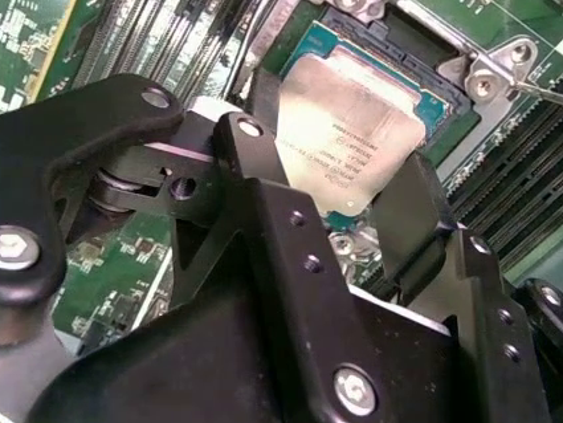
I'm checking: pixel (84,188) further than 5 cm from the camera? Yes.
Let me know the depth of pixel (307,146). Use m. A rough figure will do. Around 0.15 m.
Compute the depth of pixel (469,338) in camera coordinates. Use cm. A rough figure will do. Around 9 cm.
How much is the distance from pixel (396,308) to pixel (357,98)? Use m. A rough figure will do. Around 0.07 m.
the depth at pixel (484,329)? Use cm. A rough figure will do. Around 9 cm.
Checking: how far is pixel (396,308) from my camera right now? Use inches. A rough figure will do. Around 4 in.
